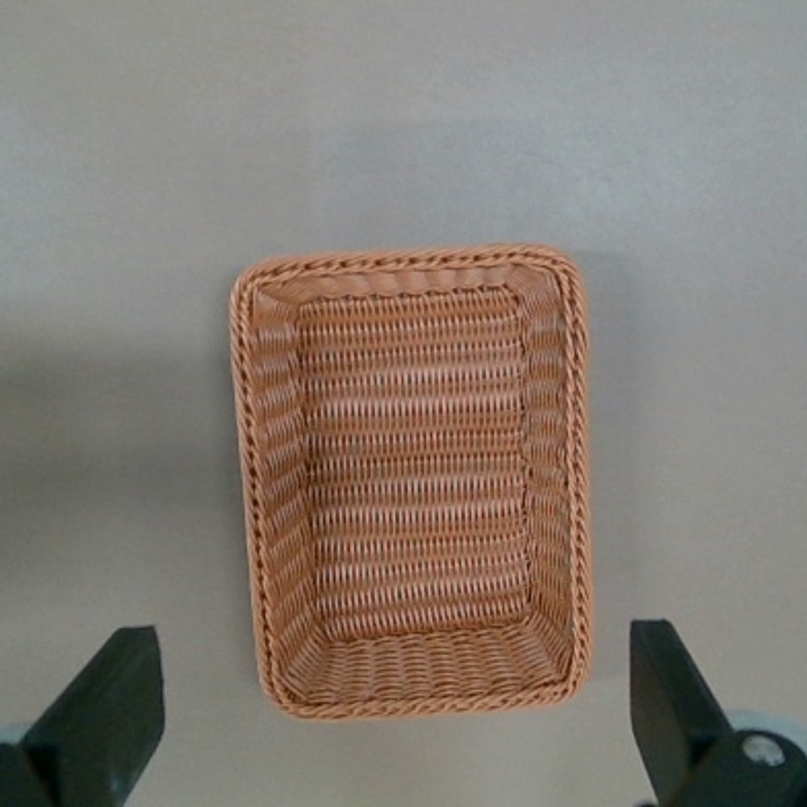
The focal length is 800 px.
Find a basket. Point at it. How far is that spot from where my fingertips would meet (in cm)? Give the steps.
Where the fingertips would meet: at (397, 637), depth ≈ 16.4 cm
Basket: at (410, 383), depth ≈ 61.2 cm
Ahead = object depth - fingertip depth = 61.2 - 16.4 = 44.8 cm
Right of the fingertips ≈ -1.9 cm
Down from the fingertips ≈ -3.2 cm
Total distance = sqrt(ahead^2 + right^2 + down^2) = sqrt(44.8^2 + (-1.9)^2 + (-3.2)^2) = 45.0 cm
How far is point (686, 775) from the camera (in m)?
0.114
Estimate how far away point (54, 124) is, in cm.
58.4
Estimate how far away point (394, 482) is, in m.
0.622
